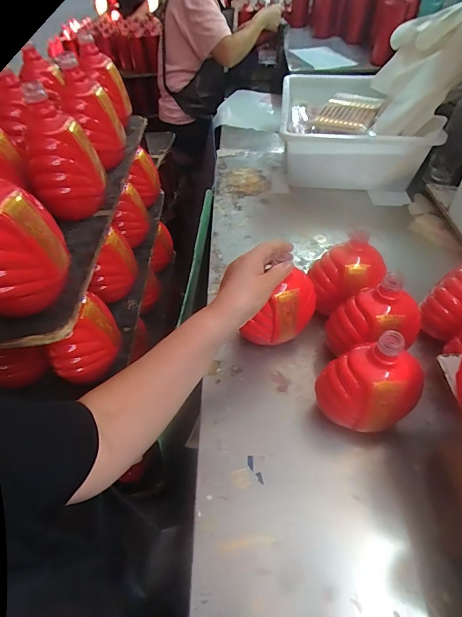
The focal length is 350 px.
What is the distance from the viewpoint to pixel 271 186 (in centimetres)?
96.0

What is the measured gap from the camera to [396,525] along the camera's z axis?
0.413 m

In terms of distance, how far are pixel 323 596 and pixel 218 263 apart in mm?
549

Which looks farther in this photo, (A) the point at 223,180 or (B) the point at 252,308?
(A) the point at 223,180

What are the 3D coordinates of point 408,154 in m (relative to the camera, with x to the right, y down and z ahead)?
(0.427, -0.370, 0.837)

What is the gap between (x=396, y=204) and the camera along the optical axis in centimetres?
88.4

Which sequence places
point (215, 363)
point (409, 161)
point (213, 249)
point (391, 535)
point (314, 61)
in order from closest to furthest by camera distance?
point (391, 535) < point (215, 363) < point (213, 249) < point (409, 161) < point (314, 61)

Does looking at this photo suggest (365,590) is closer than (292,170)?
Yes

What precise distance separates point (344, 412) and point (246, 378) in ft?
0.511

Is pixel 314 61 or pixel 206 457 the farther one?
pixel 314 61

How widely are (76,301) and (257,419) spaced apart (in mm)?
292

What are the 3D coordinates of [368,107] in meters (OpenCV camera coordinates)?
(0.416, -0.608, 1.051)

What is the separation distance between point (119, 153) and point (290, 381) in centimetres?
46.3

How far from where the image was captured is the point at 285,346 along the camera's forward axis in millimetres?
605

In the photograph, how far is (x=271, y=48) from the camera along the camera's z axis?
136.2cm

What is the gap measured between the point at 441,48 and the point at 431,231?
1.445ft

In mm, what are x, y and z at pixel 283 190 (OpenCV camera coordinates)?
(144, -321, 944)

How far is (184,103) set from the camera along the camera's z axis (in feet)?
4.320

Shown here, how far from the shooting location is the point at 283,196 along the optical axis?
928 millimetres

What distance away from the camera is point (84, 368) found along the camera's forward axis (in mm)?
482

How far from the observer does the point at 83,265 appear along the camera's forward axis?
0.439 metres

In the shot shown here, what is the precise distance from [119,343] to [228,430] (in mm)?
212

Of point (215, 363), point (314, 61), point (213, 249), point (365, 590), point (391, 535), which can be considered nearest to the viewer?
point (365, 590)
